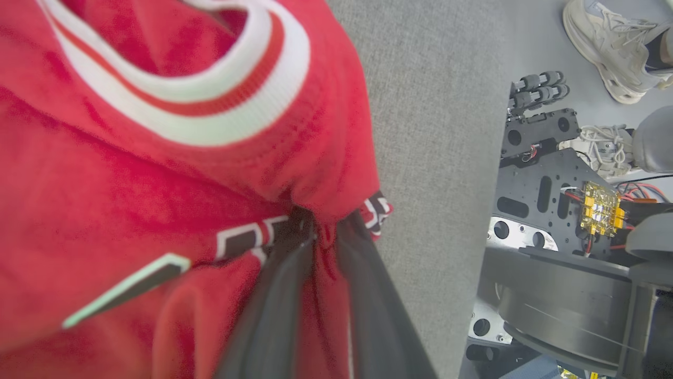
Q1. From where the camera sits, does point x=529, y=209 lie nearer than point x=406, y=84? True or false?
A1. False

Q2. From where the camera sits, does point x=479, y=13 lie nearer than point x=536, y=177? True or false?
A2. True

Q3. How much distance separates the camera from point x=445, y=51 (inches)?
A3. 5.4

